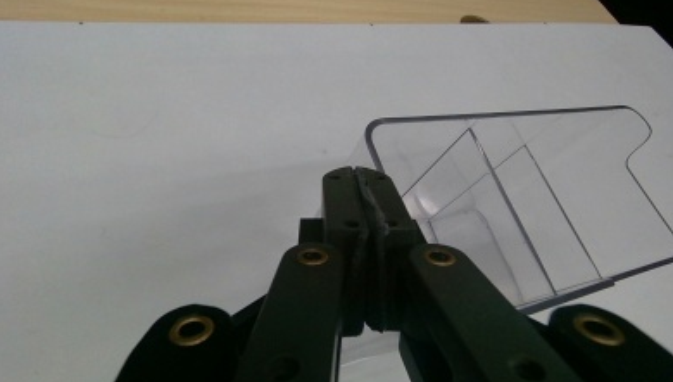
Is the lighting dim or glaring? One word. Dim
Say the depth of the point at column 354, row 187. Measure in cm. about 10.9 cm
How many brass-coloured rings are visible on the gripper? There are four brass-coloured rings.
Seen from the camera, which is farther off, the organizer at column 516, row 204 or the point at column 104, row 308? the organizer at column 516, row 204
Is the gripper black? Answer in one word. Yes
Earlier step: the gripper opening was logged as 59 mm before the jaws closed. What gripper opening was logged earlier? The logged gripper opening was 59 mm.
